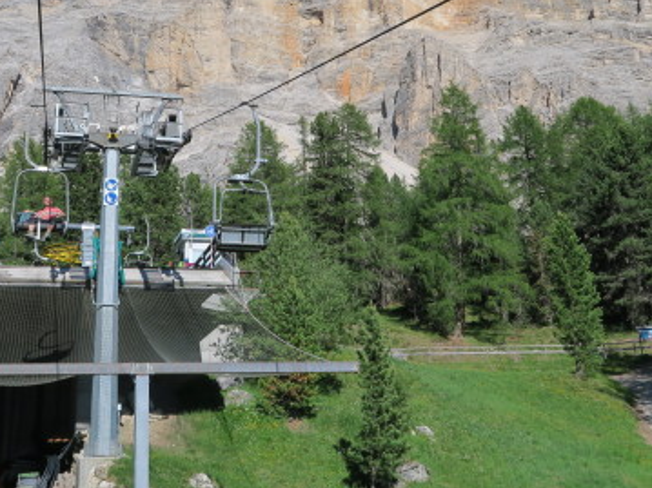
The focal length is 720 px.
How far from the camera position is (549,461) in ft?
61.8

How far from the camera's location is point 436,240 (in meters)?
34.0

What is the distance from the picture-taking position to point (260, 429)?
1853cm

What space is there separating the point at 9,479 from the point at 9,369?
35.3 ft

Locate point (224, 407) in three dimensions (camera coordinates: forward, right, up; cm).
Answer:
(1912, -271, -424)

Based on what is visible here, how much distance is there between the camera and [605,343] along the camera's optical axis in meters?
32.2

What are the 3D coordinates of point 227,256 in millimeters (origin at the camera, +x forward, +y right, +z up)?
(25266, -3496, -430)

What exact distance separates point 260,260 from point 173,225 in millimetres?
24801

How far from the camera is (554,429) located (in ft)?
70.2

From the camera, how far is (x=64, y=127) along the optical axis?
44.7ft

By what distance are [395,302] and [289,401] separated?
1178 inches

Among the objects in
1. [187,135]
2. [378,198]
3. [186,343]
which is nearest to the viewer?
[187,135]

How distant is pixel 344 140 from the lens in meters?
41.7

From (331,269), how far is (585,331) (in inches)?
357

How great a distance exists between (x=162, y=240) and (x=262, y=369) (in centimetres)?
3851

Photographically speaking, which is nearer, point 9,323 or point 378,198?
point 9,323

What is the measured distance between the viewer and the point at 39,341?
14.9m

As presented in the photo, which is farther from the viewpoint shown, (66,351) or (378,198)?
(378,198)

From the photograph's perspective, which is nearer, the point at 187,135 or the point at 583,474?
the point at 187,135

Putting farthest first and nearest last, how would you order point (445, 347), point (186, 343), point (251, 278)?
point (445, 347) → point (251, 278) → point (186, 343)

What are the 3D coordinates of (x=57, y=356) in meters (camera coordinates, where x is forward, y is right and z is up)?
(14.19, -5.41, -2.26)

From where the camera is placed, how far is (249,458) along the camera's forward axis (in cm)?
1716

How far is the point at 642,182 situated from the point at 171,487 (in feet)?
105
